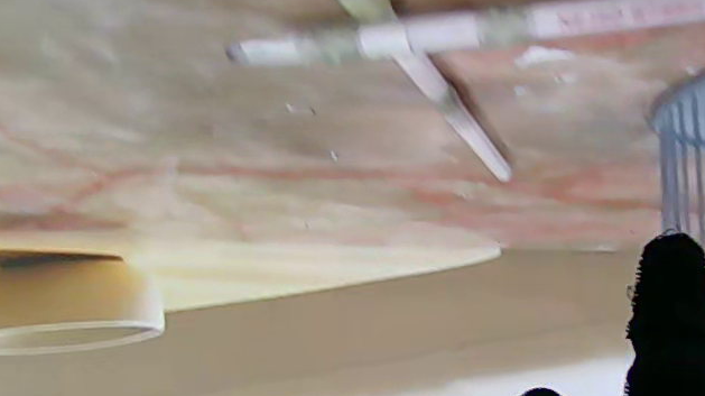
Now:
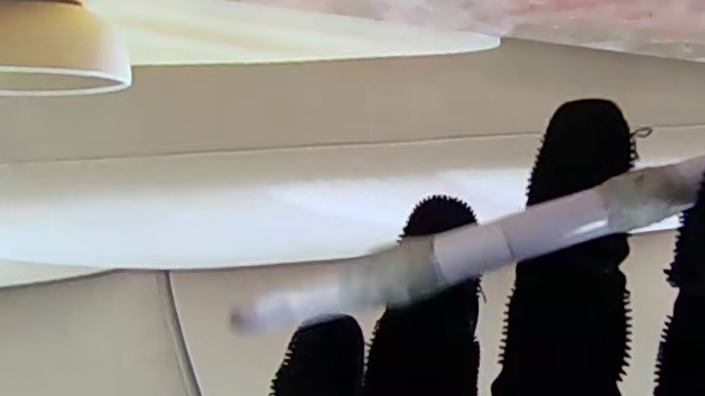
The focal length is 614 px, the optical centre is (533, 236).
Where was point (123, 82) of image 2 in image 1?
[157, 329]
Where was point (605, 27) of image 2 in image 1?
[593, 239]
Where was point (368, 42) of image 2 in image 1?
[377, 267]
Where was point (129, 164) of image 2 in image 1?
out of view
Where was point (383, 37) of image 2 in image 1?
[391, 262]
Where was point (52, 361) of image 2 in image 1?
out of view
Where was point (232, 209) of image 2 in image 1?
out of view
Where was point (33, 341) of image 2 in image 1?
out of view
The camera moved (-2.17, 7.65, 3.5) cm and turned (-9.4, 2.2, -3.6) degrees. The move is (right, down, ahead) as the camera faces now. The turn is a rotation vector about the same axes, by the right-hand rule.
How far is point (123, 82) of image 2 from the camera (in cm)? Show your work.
Same point in image 1: (157, 329)
Lens distortion: small
Corrected for the turn = (157, 329) rotated by (9.4, -2.2, 3.6) degrees = (125, 204)
Disparity in y = 204 − 82 = 122 px
Pixels from centre = 204 − 236 = -32 px
Depth = (focal length × move down − pixels from centre × move ahead) ÷ disparity = (614 × 7.65 − (-32) × 3.5) ÷ 122 = (4697.1 − (-112)) ÷ 122 = 4809.1 ÷ 122 = 39.4 cm
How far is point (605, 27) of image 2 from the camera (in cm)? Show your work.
Same point in image 1: (593, 239)
Lens distortion: small
Corrected for the turn = (593, 239) rotated by (9.4, -2.2, 3.6) degrees = (573, 141)
Disparity in y = 141 − 27 = 114 px
Pixels from centre = 141 − 236 = -95 px
Depth = (focal length × move down − pixels from centre × move ahead) ÷ disparity = (614 × 7.65 − (-95) × 3.5) ÷ 114 = (4697.1 − (-332.5)) ÷ 114 = 5029.6 ÷ 114 = 44.1 cm
